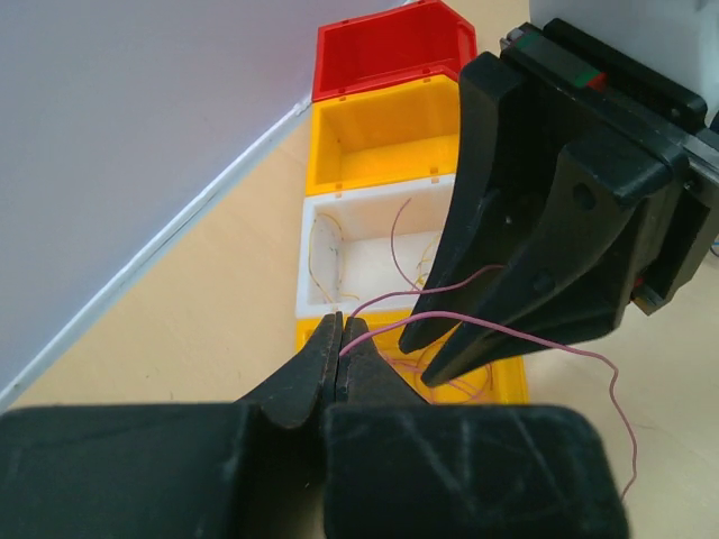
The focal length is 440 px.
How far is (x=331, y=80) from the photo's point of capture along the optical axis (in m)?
0.500

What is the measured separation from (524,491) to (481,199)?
0.432 feet

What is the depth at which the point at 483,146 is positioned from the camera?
14.0cm

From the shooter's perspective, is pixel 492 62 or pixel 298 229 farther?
pixel 298 229

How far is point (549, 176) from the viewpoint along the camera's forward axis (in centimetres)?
15.3

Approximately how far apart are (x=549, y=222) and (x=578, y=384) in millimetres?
285

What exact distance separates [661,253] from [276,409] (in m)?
0.128

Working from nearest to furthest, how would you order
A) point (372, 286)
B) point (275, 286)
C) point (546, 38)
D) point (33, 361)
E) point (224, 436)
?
point (224, 436)
point (546, 38)
point (372, 286)
point (275, 286)
point (33, 361)

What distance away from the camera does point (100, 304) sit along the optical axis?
54.5 cm

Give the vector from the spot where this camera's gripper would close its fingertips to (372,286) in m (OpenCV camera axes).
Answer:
(0.016, -0.005, 0.292)

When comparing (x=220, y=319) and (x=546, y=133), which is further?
(x=220, y=319)

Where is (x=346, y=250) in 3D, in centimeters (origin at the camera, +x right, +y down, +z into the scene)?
(-1.7, -2.6, 46.6)

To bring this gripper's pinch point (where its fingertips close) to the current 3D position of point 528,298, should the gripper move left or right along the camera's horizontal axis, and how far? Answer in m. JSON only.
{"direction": "right", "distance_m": 0.059}

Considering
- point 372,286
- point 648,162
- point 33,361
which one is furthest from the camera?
point 33,361

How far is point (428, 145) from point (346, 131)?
9.3 cm

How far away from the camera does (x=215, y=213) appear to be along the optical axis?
1.798 feet

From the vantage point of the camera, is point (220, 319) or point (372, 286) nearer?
point (372, 286)

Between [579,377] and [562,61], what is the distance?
309 mm

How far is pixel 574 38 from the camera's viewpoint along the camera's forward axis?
0.117m

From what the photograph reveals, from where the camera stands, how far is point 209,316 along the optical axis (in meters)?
0.486

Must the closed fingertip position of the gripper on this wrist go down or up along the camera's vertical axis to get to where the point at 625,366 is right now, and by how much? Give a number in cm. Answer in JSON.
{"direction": "down", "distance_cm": 5.8}

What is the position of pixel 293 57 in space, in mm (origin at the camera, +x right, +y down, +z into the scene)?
(-87, -274, 549)

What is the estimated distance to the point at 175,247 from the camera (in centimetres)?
54.3

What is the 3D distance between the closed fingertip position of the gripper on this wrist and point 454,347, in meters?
0.046

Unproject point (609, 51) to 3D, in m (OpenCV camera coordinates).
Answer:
(0.063, -0.057, 0.111)

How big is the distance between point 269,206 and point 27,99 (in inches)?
9.63

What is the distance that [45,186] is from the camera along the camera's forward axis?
0.438 meters
